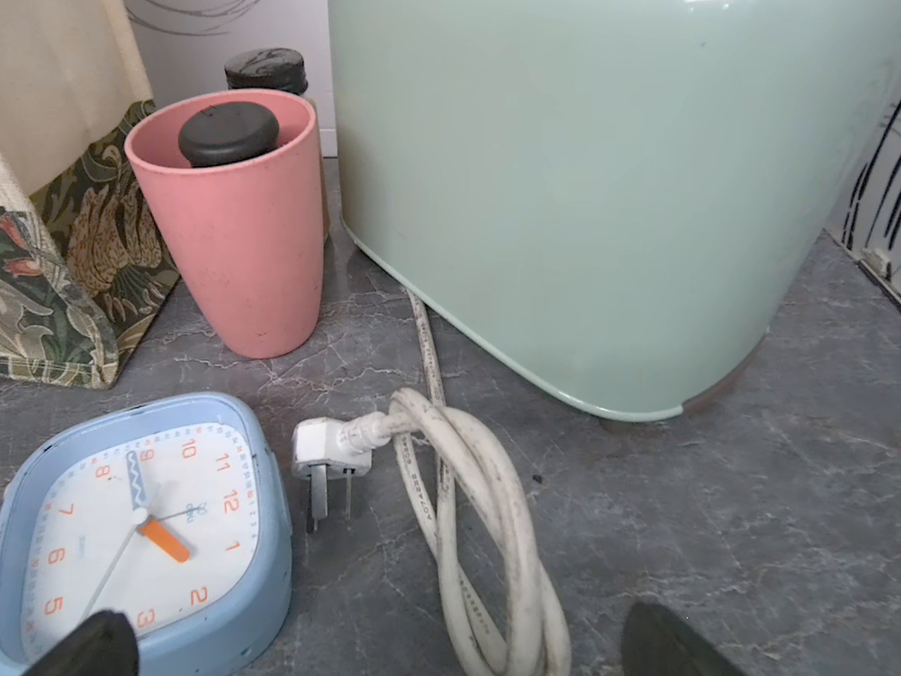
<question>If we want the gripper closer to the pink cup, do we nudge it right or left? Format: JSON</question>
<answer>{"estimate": "left"}</answer>
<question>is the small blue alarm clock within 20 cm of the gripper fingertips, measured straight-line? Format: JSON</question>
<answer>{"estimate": true}</answer>
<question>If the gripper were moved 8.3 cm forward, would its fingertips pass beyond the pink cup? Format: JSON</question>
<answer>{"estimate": false}</answer>
